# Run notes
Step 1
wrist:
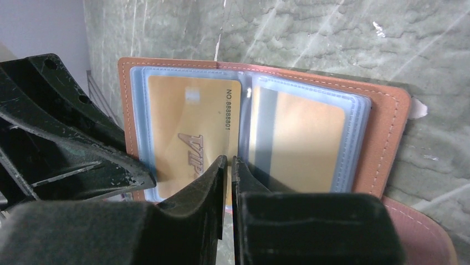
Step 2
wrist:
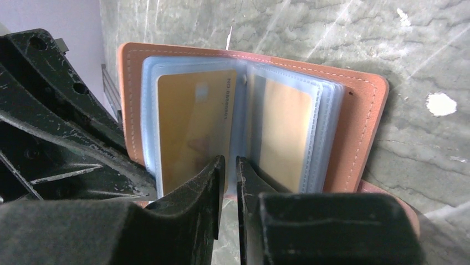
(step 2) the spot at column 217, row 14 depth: 15.9 centimeters.
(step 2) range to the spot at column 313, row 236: 3.1 centimeters.
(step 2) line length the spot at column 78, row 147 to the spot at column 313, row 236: 13.1 centimeters.
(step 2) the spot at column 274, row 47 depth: 12.4 centimeters.
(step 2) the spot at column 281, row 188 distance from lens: 11.5 centimeters.
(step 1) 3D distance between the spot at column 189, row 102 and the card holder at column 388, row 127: 9.9 centimeters.
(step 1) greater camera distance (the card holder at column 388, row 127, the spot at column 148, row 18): The spot at column 148, row 18.
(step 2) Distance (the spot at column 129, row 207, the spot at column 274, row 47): 11.0 centimeters.
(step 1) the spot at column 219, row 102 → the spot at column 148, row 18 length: 16.7 centimeters.
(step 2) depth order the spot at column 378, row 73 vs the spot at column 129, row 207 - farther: The spot at column 378, row 73.
